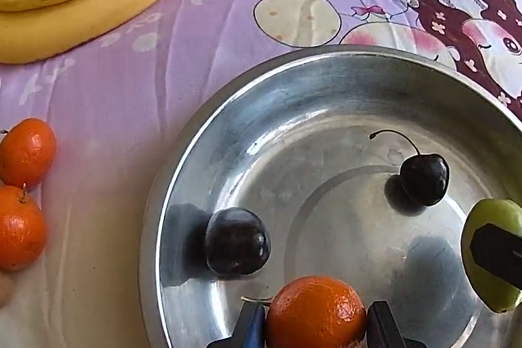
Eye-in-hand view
Q: If this photo were printed on thin paper and held up to a light, would the dark cherry at pixel (234, 236) look to the left or right of the green fruit at pixel (502, 213) when seen from the front?
A: left
Q: If the picture were reflected across its vertical centre line, is the dark cherry at pixel (234, 236) then to the right or left of the green fruit at pixel (502, 213)?
A: right
